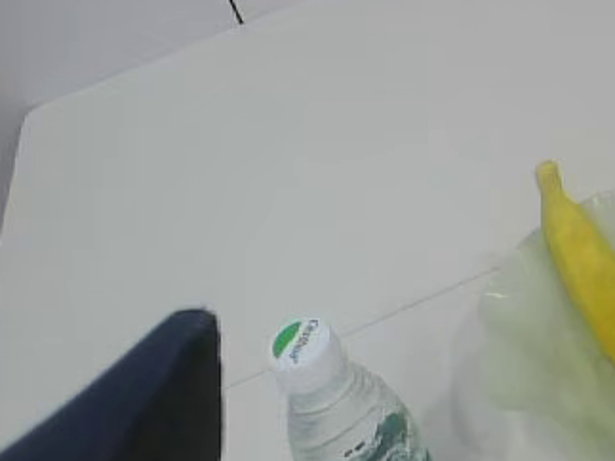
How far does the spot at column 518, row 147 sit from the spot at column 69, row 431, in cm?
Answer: 70.2
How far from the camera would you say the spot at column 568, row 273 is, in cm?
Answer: 57.1
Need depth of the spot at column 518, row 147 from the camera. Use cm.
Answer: 76.3
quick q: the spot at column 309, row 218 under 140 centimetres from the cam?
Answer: yep
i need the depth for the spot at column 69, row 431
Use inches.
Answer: 3.7
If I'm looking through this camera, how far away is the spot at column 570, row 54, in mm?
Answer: 837
